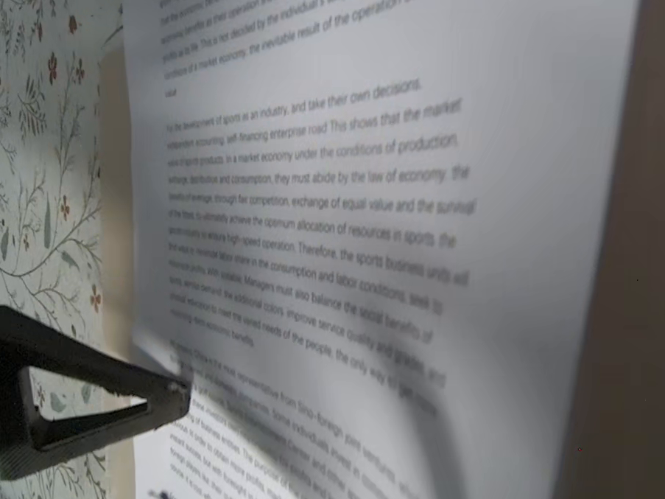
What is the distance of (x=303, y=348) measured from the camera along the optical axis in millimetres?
145

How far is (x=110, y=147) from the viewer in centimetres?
23.7

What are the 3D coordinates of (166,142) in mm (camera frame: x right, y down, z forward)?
(-67, -40, 197)

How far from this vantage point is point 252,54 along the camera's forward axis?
153mm

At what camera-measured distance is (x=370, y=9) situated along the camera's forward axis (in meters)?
0.12

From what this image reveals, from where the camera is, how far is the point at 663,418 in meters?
0.09

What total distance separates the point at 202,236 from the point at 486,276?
0.364 ft

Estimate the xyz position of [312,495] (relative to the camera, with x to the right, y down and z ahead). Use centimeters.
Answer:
(-0.6, 6.8, 14.7)

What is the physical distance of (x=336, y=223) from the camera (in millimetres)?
130

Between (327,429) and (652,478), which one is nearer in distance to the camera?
(652,478)

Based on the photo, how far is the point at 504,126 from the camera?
96 mm

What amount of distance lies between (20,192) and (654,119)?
0.38 m

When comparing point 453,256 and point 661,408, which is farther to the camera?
point 453,256

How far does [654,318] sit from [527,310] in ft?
0.07

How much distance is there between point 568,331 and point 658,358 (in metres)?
0.01

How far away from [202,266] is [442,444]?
4.16 inches

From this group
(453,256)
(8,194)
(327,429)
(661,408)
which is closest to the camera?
(661,408)

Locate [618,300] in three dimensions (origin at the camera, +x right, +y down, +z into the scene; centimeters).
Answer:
(5.0, 0.8, 8.9)

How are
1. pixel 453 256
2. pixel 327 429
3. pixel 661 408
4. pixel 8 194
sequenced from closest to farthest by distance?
pixel 661 408 → pixel 453 256 → pixel 327 429 → pixel 8 194

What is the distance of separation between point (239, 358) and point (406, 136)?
0.10 m

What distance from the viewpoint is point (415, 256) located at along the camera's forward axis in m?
0.11

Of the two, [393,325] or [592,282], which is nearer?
[592,282]

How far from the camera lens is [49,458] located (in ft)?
0.63
